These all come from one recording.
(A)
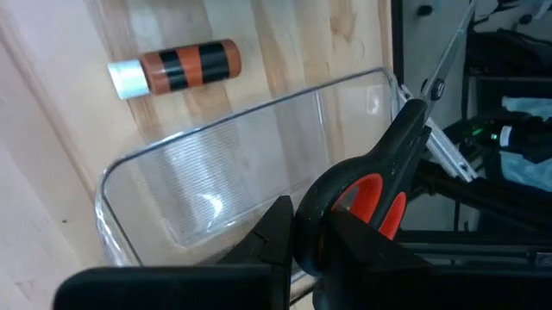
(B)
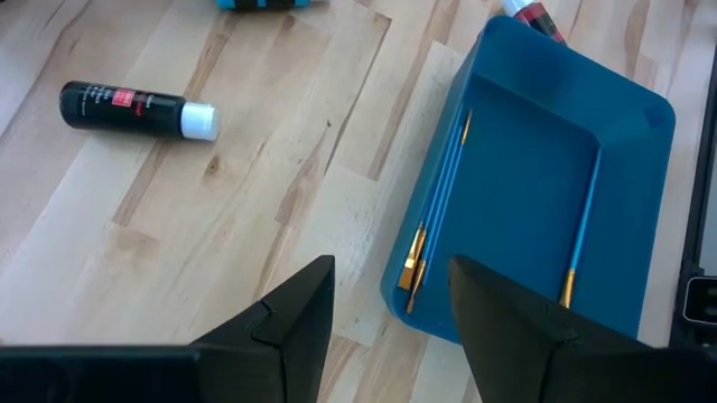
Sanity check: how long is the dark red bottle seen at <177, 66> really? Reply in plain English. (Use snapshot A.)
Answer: Taking its longest dimension, the dark red bottle seen at <177, 66> measures about 98 millimetres.
